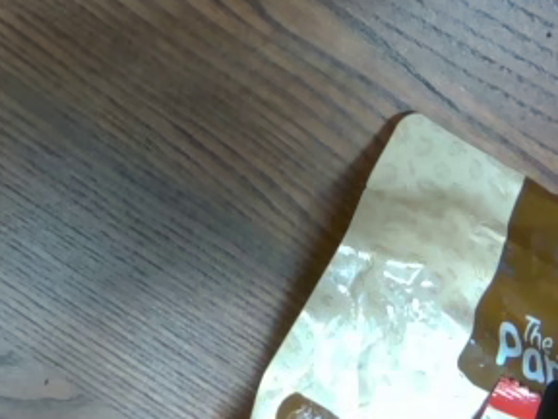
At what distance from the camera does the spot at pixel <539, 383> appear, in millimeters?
196
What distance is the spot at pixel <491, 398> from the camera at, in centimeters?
19.3
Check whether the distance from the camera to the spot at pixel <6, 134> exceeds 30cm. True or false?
false
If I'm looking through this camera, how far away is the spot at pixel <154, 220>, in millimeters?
207
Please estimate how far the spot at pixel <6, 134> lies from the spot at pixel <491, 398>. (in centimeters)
16.9
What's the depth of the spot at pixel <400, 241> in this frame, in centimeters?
19.7
